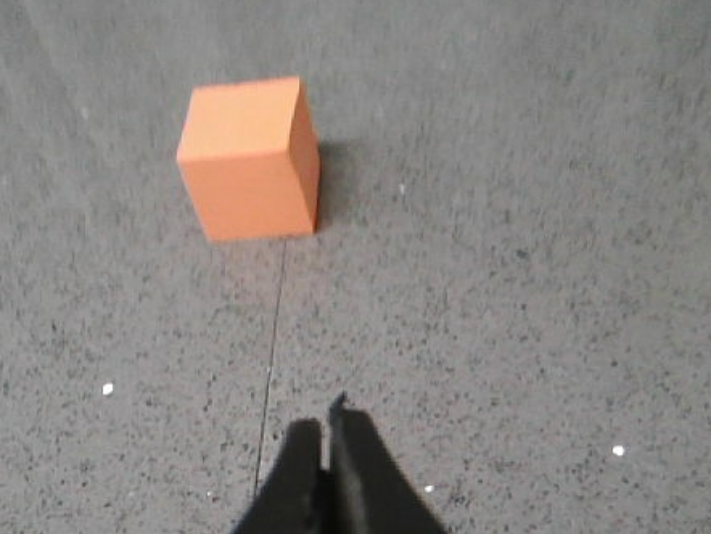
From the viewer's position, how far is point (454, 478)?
1.075 ft

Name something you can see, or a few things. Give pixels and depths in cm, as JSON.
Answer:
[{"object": "orange cube", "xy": [250, 158], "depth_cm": 38.9}]

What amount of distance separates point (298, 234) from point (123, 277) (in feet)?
0.324

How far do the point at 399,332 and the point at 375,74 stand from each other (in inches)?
8.29

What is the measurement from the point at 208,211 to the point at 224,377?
9.3 centimetres

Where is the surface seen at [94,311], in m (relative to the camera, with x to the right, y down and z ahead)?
(-0.138, 0.023, 0.414)

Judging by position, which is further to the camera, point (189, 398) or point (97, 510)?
point (189, 398)

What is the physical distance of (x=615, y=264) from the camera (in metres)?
0.390

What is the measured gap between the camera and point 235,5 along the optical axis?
604mm

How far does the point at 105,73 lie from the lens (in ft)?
1.861

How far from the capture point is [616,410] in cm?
34.0

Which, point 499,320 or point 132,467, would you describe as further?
point 499,320

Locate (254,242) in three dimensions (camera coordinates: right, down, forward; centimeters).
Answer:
(-5.5, -1.4, 43.3)

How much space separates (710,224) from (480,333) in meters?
0.129

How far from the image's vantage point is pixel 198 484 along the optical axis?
339 mm

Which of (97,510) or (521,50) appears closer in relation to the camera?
(97,510)

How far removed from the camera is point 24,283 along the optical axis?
0.434 metres

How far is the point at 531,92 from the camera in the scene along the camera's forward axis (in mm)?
485
